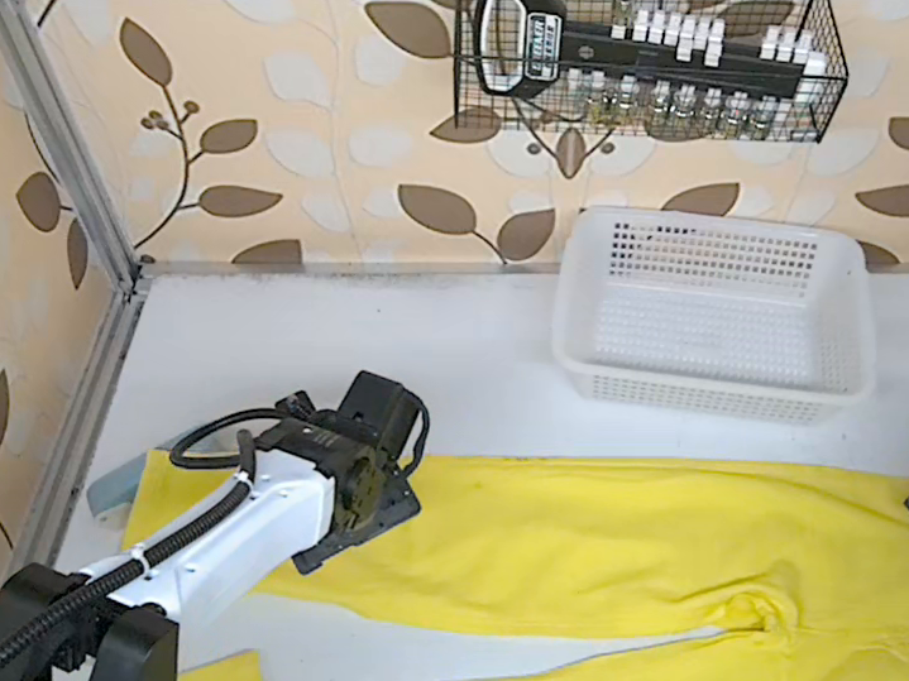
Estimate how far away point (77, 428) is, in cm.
113.1
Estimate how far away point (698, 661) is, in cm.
89.3
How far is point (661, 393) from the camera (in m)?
1.033
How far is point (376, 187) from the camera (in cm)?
117.2
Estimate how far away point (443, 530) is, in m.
0.986
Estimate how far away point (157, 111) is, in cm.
108.6
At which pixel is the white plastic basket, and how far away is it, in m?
(687, 312), 1.182 m
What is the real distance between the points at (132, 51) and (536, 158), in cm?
47.0
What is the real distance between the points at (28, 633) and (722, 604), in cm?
66.3
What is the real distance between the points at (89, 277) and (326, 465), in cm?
72.4
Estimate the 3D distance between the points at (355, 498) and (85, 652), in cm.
21.0
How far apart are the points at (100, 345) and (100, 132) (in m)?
0.279
